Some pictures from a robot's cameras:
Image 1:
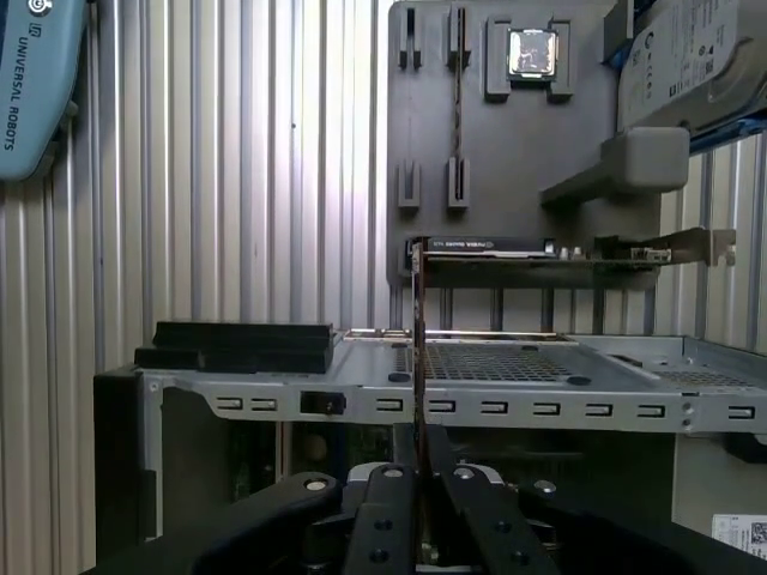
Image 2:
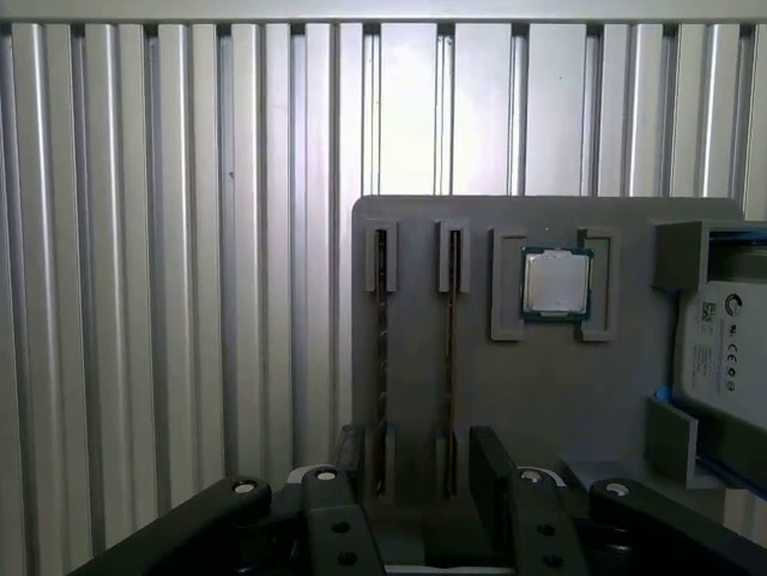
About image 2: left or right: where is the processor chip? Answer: Right
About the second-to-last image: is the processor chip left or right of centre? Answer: Right
